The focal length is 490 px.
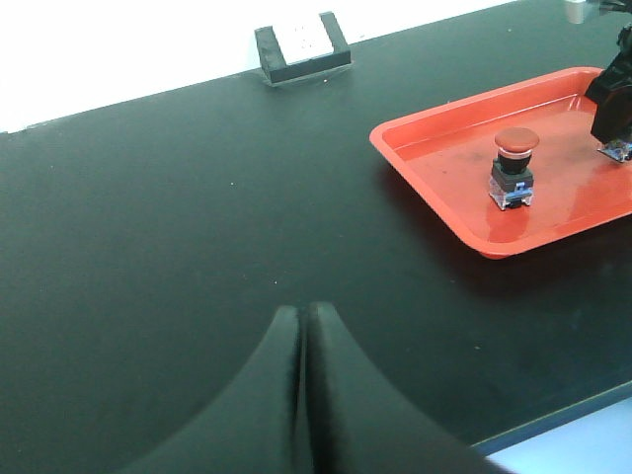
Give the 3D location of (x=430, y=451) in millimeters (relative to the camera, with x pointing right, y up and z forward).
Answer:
(16, -30, 62)

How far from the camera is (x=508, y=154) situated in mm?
459

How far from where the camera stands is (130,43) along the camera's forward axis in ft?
2.67

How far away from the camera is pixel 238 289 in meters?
0.46

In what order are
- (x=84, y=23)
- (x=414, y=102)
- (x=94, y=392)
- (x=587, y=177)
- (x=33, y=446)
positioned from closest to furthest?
(x=33, y=446), (x=94, y=392), (x=587, y=177), (x=414, y=102), (x=84, y=23)

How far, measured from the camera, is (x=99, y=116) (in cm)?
82.7

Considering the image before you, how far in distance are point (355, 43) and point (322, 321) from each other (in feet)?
2.92

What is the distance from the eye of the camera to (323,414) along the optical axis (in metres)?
0.09

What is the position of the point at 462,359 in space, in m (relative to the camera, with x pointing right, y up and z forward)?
(0.120, -0.111, 0.373)

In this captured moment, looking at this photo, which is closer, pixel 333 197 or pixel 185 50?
pixel 333 197

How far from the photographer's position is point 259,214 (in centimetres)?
55.1

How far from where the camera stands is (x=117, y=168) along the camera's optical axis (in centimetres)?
68.2

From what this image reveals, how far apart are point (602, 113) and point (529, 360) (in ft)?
0.90

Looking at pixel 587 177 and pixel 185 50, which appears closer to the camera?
pixel 587 177

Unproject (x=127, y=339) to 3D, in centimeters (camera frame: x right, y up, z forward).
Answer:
(-15.7, -11.1, 43.6)

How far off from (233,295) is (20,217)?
339mm

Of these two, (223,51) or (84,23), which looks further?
(223,51)

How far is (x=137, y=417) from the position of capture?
374mm

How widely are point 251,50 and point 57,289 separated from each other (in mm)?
554

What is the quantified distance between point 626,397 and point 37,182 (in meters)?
0.71

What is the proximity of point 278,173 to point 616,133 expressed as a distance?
0.37 m

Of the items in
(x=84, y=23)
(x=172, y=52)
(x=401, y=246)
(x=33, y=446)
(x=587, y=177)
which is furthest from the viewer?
(x=172, y=52)

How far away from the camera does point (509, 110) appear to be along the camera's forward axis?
2.081 ft
